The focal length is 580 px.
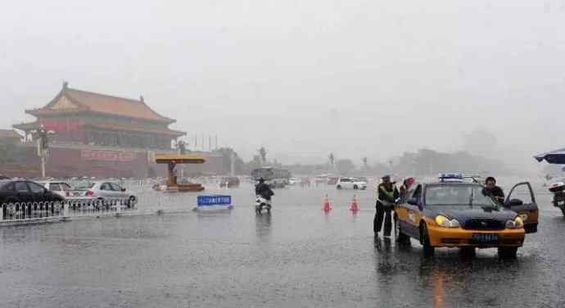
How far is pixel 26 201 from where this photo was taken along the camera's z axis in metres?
19.5

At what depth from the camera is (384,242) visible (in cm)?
1253

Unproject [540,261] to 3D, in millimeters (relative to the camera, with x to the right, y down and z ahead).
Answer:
(4237, 1772, 9555)

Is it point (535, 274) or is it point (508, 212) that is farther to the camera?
point (508, 212)

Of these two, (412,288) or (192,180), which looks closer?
(412,288)

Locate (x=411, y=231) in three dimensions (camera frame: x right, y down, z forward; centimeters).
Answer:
(251, 151, 1131)

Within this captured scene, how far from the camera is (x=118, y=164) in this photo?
71938 millimetres

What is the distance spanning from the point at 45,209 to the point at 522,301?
16.3 meters

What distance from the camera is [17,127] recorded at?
2825 inches

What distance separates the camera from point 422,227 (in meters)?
10.4

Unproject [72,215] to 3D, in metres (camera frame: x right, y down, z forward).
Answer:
(-7.20, 2.12, 19.92)

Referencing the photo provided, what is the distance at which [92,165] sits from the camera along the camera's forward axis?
67688mm

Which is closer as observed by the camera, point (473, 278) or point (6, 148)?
point (473, 278)

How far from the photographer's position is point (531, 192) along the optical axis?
42.1 ft

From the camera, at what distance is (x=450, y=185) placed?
11.1 meters

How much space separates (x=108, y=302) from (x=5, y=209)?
46.5ft

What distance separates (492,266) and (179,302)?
16.6 feet

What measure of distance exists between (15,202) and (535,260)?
16082 mm

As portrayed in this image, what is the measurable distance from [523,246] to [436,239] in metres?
2.92

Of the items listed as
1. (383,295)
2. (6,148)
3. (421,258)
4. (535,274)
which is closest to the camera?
(383,295)

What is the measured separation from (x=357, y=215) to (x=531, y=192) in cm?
872

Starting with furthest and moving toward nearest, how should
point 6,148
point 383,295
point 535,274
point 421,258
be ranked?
point 6,148, point 421,258, point 535,274, point 383,295

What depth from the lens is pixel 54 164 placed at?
6347 centimetres
